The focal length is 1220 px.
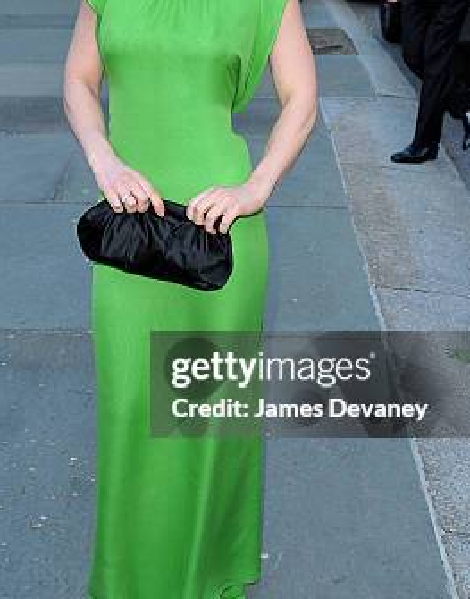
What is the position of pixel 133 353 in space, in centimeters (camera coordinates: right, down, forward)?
(-22, 11, 262)

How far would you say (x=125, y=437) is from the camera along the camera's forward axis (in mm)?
2678

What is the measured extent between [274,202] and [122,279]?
3.84 meters

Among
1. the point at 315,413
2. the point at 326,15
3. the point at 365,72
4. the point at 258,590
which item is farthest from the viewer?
the point at 326,15

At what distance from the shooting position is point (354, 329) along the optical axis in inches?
188

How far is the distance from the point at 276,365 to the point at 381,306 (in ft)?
2.54

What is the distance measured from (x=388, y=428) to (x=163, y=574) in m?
1.41

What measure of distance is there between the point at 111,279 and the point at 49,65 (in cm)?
779

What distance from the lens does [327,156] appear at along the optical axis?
733 cm

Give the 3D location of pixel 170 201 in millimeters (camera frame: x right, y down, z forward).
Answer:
(-132, -202, 2500)

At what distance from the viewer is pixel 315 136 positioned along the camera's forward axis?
25.5 feet

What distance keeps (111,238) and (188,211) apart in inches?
7.0

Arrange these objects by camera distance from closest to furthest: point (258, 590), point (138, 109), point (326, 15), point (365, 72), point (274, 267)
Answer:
1. point (138, 109)
2. point (258, 590)
3. point (274, 267)
4. point (365, 72)
5. point (326, 15)

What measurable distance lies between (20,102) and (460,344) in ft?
15.8

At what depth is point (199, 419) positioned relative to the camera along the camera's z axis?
2703 millimetres

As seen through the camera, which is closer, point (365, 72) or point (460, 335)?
point (460, 335)

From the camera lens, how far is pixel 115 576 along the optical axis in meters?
2.82

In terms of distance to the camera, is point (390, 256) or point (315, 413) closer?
point (315, 413)

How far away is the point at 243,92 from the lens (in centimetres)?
259

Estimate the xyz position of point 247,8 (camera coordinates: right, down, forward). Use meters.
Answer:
(0.03, -0.58, 2.41)

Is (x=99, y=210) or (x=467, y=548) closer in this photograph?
(x=99, y=210)

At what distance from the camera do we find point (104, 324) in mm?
2636

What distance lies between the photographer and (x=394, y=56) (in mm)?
11141
